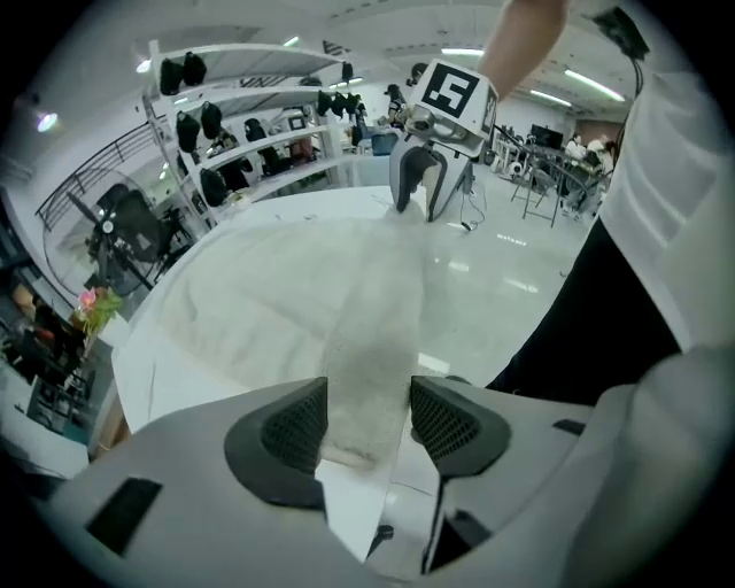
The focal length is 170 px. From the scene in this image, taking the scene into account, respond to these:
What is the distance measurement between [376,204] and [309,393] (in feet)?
1.158

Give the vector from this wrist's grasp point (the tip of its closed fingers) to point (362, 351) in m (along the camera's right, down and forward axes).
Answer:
(-0.014, -0.004, 0.032)

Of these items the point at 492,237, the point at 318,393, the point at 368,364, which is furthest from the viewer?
the point at 492,237

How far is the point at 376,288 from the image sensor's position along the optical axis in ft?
0.613

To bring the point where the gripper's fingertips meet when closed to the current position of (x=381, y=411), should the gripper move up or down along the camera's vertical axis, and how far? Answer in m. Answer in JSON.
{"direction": "down", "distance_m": 0.032}

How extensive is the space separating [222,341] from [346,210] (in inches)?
12.60

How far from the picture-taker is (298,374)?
0.446ft

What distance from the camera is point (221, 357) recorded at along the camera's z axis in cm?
15.5

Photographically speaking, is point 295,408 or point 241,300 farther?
point 241,300

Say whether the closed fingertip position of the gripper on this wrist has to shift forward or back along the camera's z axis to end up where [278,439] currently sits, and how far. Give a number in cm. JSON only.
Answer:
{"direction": "back", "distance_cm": 5.1}

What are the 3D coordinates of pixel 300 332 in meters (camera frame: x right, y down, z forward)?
(-0.069, 0.039, 0.165)

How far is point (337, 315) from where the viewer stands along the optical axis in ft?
0.563

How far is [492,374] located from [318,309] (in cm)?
99.2

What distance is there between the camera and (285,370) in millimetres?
140

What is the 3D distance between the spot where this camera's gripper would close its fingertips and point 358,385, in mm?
28

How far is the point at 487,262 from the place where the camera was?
1273 millimetres

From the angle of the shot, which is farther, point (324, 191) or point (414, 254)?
point (324, 191)

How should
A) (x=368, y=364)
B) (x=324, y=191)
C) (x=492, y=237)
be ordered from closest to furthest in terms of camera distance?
(x=368, y=364) → (x=324, y=191) → (x=492, y=237)

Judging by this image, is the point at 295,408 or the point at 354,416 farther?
the point at 354,416

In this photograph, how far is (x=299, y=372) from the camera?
5.40 inches

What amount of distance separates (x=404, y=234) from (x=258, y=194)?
1.452m

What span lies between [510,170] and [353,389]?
15.129ft

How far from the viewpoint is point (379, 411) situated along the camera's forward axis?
11.0 cm

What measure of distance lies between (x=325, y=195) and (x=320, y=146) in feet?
8.316

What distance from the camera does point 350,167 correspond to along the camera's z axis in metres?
1.429

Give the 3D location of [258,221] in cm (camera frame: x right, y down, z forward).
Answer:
(-30.2, -19.9, 41.0)

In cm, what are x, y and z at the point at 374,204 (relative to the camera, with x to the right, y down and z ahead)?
(1.2, -18.6, 34.1)
